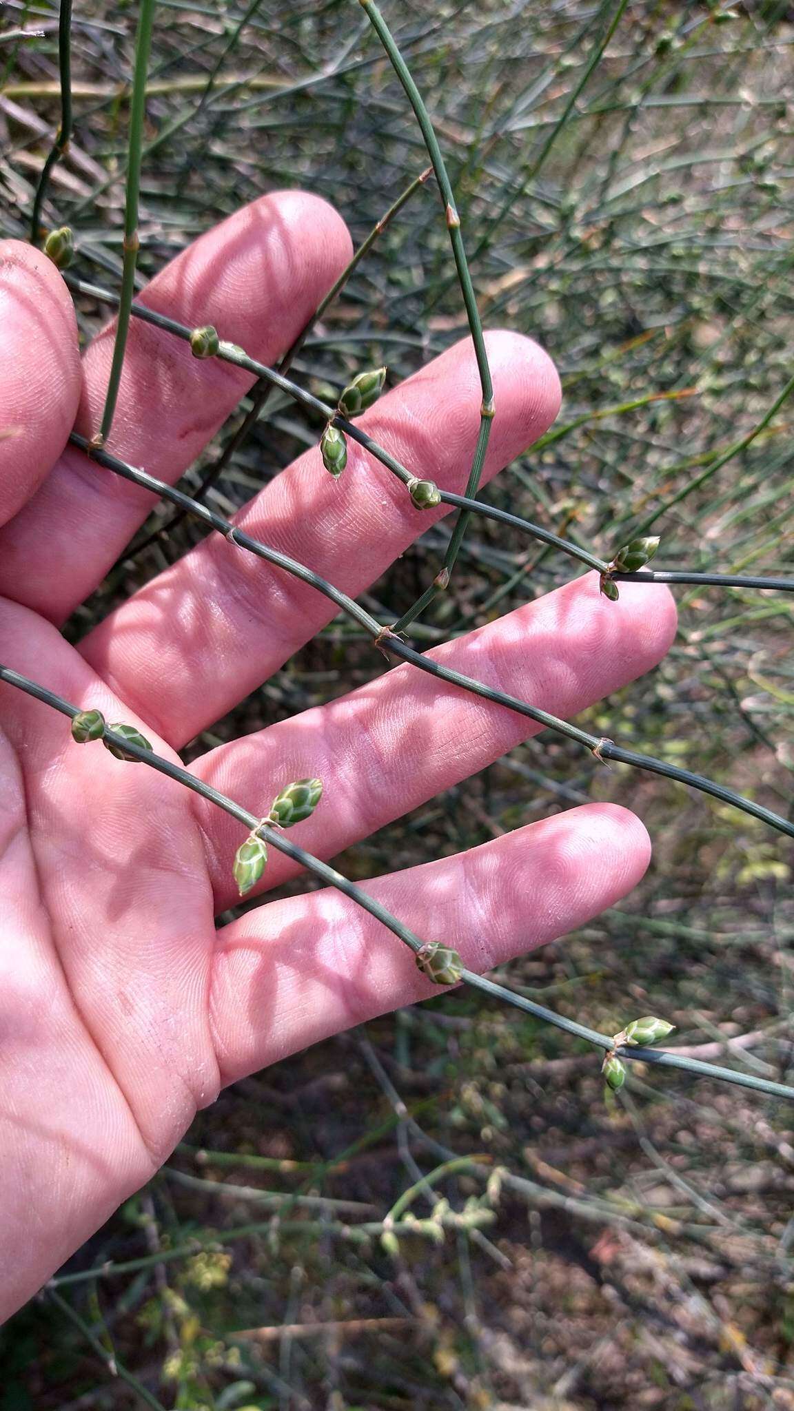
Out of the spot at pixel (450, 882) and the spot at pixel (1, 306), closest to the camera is the spot at pixel (1, 306).
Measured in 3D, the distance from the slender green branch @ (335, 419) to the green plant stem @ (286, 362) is 1.1 in.
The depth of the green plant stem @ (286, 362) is 7.6 in.
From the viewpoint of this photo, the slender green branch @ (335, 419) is 6.7 in away.
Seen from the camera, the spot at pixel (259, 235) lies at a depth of 7.5 in.
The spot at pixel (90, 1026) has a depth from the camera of 7.5 in.
